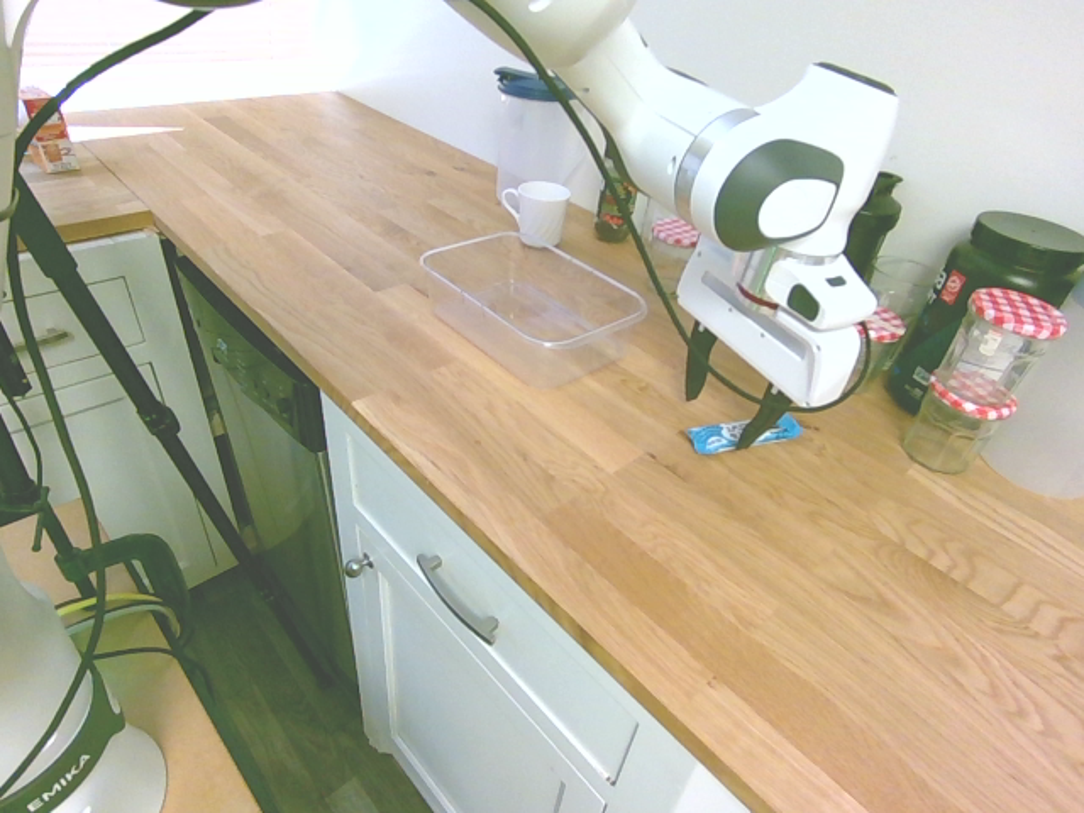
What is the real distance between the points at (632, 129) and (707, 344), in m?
0.246
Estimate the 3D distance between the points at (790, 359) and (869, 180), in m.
0.156
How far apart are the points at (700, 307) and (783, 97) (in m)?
0.230
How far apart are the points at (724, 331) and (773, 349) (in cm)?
6.2
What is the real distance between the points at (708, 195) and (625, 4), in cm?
17.0
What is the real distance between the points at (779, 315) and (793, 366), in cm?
4.7
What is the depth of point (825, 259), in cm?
53.9
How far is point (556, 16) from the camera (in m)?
0.308
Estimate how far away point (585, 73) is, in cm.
45.4
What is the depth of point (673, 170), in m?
0.488
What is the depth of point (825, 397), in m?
0.565
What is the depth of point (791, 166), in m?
0.442
